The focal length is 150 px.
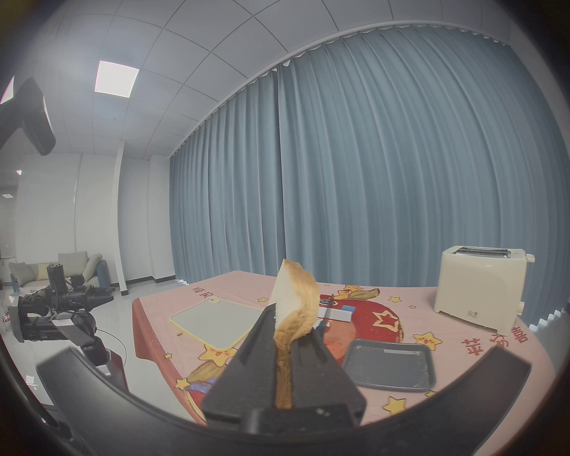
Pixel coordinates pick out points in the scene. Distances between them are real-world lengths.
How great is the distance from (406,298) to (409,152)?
92.5 centimetres

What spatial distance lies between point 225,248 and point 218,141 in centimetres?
144.6

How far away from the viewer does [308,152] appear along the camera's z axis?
1146 mm

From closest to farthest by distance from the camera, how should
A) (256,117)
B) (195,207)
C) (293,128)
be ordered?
(293,128), (256,117), (195,207)

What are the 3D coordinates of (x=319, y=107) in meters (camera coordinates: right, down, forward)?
(0.290, -0.992, 1.057)

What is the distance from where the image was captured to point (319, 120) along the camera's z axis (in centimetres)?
107.4

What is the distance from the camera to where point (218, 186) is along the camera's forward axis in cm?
182.7

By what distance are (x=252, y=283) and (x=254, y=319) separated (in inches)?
12.35

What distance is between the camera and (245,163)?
59.56 inches

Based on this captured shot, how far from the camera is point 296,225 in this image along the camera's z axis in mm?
1240

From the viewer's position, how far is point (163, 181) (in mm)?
2912

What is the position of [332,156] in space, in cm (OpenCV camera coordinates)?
(35.4, -52.2, 103.7)

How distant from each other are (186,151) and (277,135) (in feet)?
7.368

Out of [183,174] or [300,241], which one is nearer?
[300,241]

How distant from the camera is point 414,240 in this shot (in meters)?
0.799

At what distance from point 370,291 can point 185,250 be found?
294.8 cm

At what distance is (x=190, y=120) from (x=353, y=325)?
3219 mm

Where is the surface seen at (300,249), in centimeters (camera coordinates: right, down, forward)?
(13.3, 17.8, 123.9)

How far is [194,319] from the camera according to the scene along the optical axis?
366 millimetres

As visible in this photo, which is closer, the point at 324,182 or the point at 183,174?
the point at 324,182

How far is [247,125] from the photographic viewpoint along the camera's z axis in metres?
1.514

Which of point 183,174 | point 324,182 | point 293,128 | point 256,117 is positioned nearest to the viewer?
point 324,182

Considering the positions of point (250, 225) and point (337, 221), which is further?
point (250, 225)
